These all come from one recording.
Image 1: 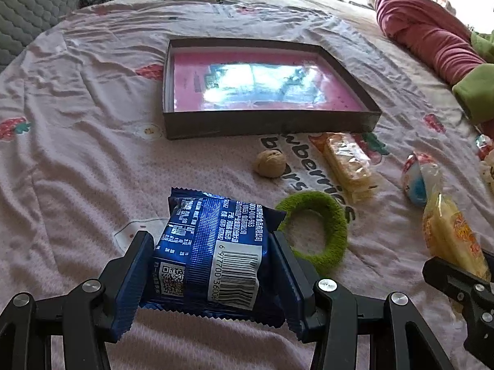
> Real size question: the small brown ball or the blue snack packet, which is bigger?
blue snack packet
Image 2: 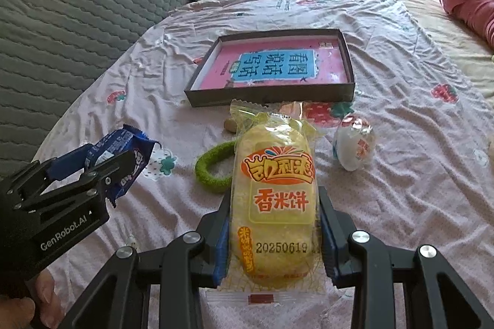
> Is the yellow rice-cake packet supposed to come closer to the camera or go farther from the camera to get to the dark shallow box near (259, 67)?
farther
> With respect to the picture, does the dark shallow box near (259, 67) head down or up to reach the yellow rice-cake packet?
down
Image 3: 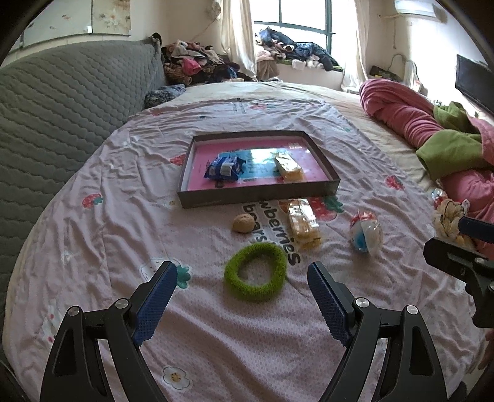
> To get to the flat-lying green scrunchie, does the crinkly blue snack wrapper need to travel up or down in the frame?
down
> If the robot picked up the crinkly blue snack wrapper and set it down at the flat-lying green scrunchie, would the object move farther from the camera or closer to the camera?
closer
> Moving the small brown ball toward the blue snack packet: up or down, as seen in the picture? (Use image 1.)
down
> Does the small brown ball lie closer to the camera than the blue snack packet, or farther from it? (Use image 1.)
farther
